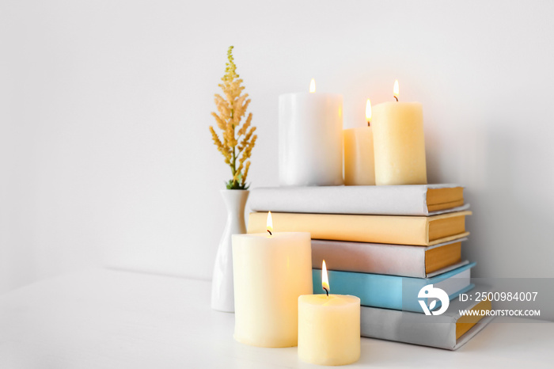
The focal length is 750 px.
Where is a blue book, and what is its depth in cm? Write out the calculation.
Location: (398, 288)
Edges: (314, 287), (471, 288)
Apparent size = √((471 − 314)² + (288 − 287)²) = 157 px
Actual size ≈ 15.1 cm
Distance from the camera = focal length × actual size ÷ apparent size = 750 × 15.1 ÷ 157 = 72.1 cm
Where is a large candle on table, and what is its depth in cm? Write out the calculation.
Location: (270, 286)
Edges: (262, 346), (270, 213)
Apparent size = √((270 − 262)² + (346 − 213)²) = 133 px
Actual size ≈ 12.5 cm
Distance from the camera = focal length × actual size ÷ apparent size = 750 × 12.5 ÷ 133 = 70.5 cm
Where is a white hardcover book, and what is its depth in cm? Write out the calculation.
Location: (361, 199)
Edges: (248, 200), (468, 205)
Apparent size = √((468 − 248)² + (205 − 200)²) = 220 px
Actual size ≈ 21.9 cm
Distance from the camera = focal length × actual size ÷ apparent size = 750 × 21.9 ÷ 220 = 74.7 cm
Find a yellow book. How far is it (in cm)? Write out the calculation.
Location: (368, 226)
Edges: (249, 223), (468, 233)
Apparent size = √((468 − 249)² + (233 − 223)²) = 219 px
Actual size ≈ 21.7 cm
Distance from the camera = focal length × actual size ÷ apparent size = 750 × 21.7 ÷ 219 = 74.3 cm
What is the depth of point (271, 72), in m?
0.972
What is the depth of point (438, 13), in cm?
83.4
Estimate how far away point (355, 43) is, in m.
0.894
